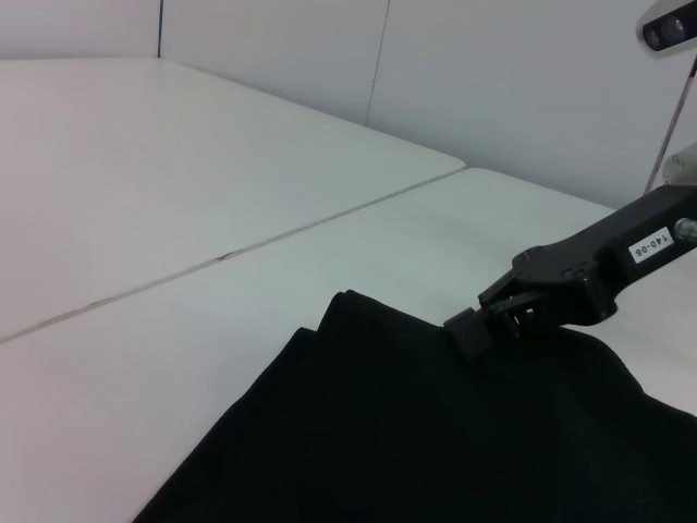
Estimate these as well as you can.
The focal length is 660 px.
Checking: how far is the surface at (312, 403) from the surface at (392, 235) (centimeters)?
27.7 centimetres
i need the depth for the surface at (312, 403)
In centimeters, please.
33.9 centimetres
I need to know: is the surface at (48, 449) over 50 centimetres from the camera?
no
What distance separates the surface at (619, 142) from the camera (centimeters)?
79.0 centimetres
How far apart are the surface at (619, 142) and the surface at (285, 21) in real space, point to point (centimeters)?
49.2 centimetres
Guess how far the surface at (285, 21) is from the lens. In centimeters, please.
96.9 centimetres
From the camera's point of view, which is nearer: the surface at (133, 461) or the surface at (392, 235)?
the surface at (133, 461)
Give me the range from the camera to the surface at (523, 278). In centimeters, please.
38.6 centimetres
